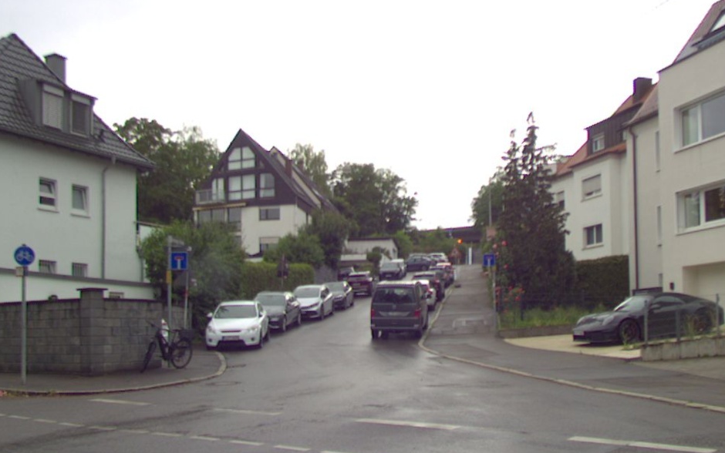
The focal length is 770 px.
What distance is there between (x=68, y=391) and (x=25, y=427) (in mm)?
4575

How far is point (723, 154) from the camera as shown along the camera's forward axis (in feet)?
86.9

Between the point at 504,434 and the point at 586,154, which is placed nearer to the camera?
the point at 504,434

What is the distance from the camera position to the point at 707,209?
2773 centimetres

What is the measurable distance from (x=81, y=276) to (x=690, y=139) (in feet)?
76.1

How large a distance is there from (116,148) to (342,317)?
13.8 metres

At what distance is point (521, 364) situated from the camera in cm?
1869

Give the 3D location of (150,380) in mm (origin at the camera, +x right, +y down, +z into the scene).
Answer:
(-4616, 3270, 16507)

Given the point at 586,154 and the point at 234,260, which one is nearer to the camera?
the point at 234,260

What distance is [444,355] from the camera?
22033 mm

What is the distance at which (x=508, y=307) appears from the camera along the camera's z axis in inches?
1132

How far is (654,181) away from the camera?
32.3 m

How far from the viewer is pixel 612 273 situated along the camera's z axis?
34329 mm

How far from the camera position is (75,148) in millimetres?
28431

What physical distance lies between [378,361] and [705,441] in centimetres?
1333

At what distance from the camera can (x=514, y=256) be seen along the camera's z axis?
31.3 metres

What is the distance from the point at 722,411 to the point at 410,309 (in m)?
17.3

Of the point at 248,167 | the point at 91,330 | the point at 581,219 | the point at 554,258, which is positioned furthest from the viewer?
the point at 248,167

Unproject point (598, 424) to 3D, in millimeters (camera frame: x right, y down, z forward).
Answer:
(2894, 2364, 9299)

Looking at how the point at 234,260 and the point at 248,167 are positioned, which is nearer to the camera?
the point at 234,260

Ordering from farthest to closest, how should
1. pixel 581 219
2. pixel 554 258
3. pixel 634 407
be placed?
1. pixel 581 219
2. pixel 554 258
3. pixel 634 407

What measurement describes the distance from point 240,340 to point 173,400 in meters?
10.1

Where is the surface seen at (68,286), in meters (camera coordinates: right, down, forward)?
(-9.22, 1.86, 23.92)
